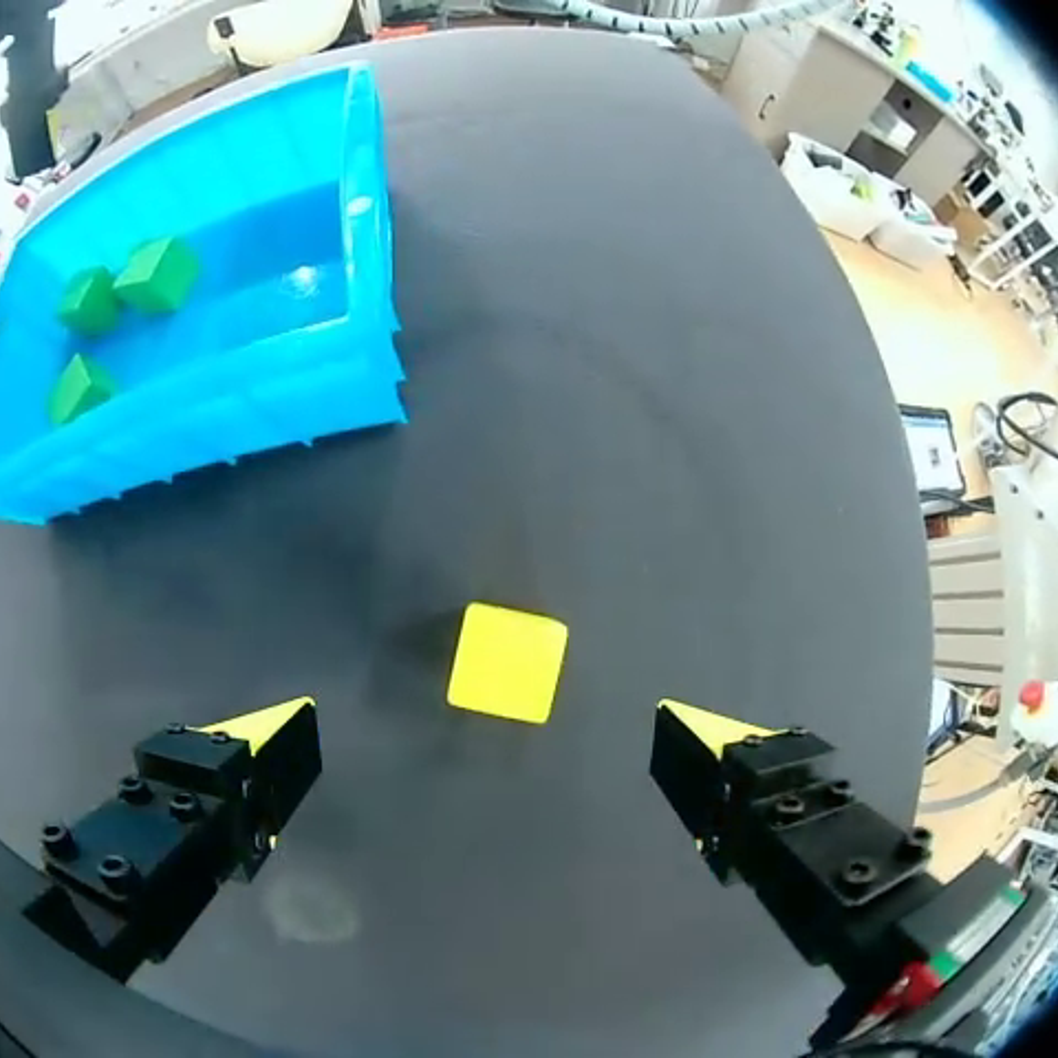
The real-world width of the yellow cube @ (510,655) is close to 0.030 m.
